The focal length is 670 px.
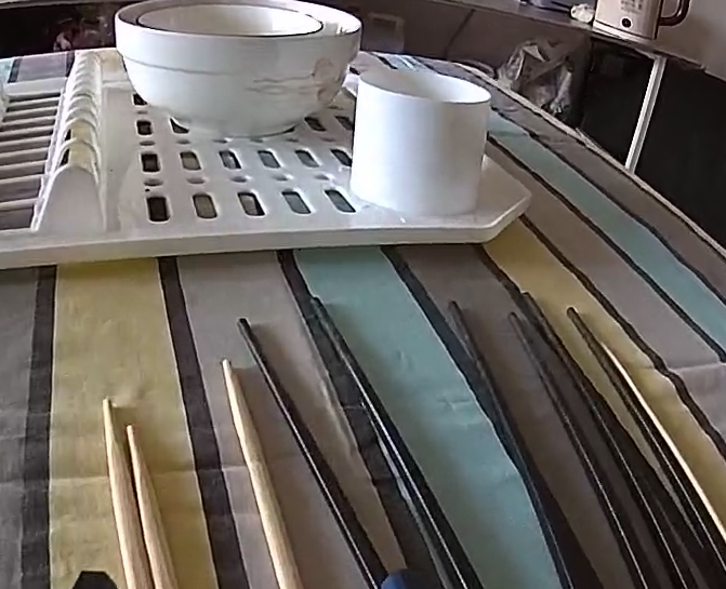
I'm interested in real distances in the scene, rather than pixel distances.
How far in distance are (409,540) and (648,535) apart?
0.08m

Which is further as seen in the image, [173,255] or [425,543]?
[173,255]

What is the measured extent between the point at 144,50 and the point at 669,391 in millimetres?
317

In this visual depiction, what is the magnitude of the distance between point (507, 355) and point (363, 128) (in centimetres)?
13.6

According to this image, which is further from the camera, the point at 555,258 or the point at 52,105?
the point at 52,105

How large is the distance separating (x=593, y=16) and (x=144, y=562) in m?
1.51

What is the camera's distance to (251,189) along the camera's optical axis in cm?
33.5

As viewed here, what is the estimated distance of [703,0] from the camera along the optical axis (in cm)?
165.8

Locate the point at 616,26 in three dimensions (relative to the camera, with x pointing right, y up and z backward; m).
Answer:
(0.560, 0.592, -1.294)

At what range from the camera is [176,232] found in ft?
0.91

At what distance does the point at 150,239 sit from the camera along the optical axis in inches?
10.18

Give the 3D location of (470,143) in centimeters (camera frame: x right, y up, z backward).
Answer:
(5.3, 7.4, -31.6)

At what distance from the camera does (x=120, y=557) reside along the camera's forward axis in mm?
152

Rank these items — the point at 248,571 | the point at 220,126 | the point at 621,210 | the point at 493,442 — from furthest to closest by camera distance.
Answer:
the point at 621,210
the point at 220,126
the point at 493,442
the point at 248,571

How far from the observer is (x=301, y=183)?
347mm

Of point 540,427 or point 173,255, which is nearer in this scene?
point 540,427

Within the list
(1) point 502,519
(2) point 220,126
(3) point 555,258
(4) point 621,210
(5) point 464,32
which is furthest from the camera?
(5) point 464,32

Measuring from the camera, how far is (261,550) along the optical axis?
6.46 inches

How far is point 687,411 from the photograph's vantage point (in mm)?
256

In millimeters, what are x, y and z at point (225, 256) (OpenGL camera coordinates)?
(-59, 17, -285)

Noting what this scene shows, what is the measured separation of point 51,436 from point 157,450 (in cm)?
3.4

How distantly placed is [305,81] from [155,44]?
8.6cm

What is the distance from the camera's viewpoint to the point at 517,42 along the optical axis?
1659mm
